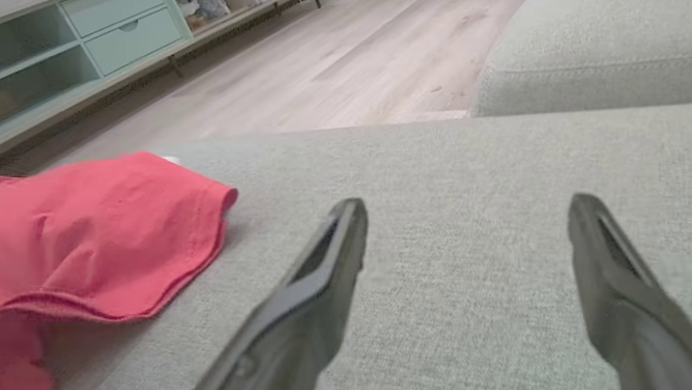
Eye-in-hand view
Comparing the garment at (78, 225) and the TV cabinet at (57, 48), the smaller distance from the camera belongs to the garment.
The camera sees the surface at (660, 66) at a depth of 0.41 m.
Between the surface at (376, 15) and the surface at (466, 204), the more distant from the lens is the surface at (376, 15).
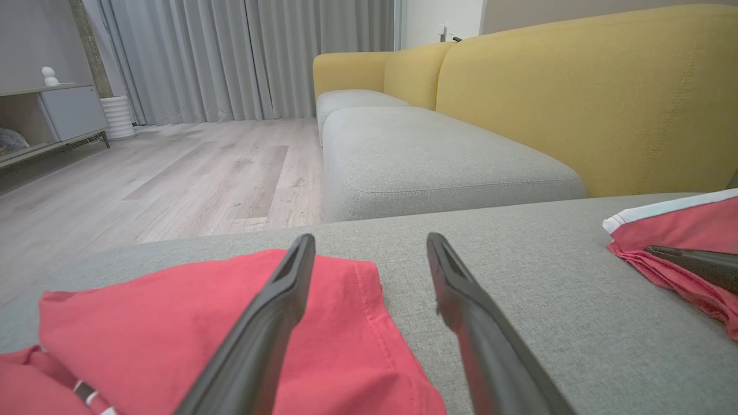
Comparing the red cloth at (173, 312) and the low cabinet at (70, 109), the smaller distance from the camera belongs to the red cloth.
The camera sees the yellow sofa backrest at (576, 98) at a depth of 0.68 m.
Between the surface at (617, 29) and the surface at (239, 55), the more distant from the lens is the surface at (239, 55).
